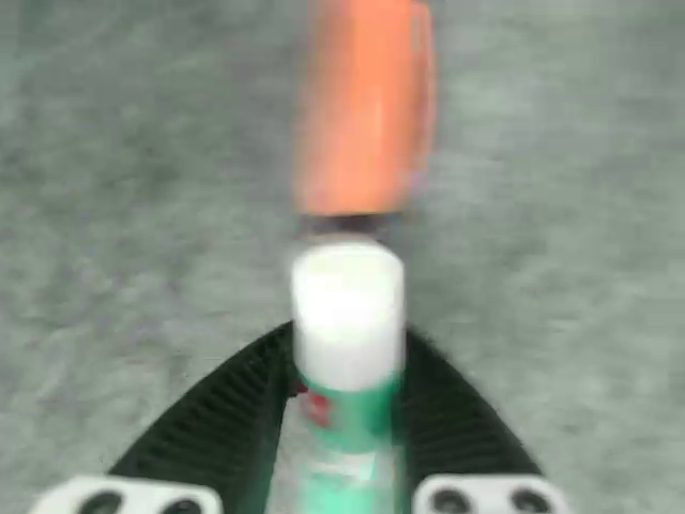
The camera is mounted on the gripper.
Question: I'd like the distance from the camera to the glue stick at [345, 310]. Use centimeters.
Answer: around 10.2 cm

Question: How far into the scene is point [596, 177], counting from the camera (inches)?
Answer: around 4.3 in

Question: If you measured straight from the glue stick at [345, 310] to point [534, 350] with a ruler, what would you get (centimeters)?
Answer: around 5.9 cm

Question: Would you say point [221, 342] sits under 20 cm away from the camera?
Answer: yes

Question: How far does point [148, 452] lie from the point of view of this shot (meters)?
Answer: around 0.082 m

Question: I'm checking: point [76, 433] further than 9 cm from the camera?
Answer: yes

